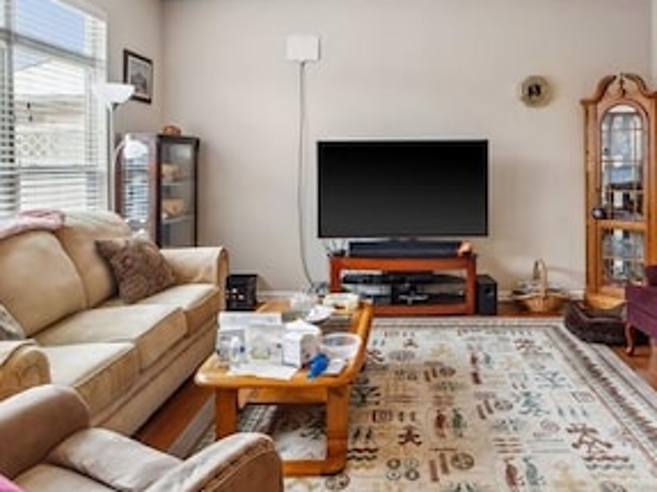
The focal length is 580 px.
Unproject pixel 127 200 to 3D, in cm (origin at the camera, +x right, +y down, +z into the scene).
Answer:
(-136, -36, 426)

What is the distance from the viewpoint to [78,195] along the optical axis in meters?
4.02

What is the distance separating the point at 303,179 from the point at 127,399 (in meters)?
2.66

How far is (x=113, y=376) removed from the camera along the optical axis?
2.44m

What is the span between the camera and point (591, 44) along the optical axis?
440 centimetres

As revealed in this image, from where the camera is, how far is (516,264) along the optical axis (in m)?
4.77

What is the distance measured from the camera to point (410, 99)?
15.3ft

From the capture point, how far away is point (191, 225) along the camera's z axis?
16.2 feet

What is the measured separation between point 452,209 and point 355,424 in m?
2.20

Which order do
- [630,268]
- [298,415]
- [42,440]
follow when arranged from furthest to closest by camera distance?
[630,268]
[298,415]
[42,440]

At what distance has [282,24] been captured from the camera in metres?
4.70

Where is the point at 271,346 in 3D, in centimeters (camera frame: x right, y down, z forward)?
(-20, 37, 243)

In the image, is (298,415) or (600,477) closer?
(600,477)

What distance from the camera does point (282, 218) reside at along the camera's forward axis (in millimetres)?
4982

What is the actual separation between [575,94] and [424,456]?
3.35m

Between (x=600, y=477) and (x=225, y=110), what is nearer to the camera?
(x=600, y=477)

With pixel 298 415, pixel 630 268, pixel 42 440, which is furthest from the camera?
pixel 630 268

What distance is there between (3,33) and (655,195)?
4.26 m

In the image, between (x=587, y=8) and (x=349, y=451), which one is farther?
(x=587, y=8)

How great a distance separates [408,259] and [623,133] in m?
1.94

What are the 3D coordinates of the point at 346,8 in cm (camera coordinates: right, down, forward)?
(16, -199, 461)

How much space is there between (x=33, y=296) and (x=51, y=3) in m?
1.85

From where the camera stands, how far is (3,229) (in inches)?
115
